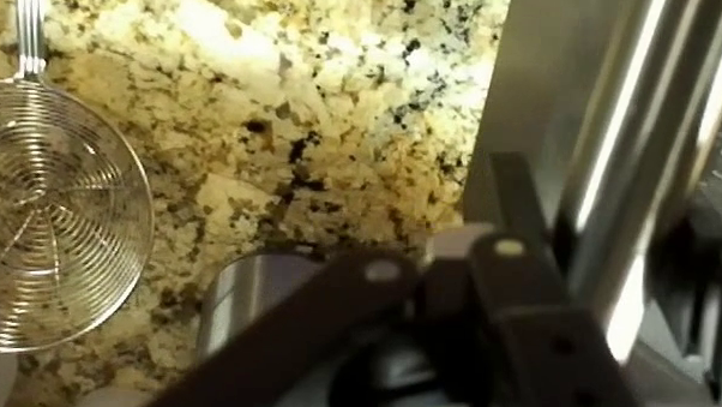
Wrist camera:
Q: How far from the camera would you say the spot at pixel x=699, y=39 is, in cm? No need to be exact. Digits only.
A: 12
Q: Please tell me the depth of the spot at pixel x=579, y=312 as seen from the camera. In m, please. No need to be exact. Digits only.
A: 0.10
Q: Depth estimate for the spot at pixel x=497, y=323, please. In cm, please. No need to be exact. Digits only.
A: 10
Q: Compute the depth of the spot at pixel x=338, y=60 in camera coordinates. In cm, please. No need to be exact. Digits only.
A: 46
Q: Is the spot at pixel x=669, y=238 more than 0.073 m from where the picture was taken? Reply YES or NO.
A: YES
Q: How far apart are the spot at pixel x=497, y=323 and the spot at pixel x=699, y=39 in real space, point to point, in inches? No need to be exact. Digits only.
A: 2
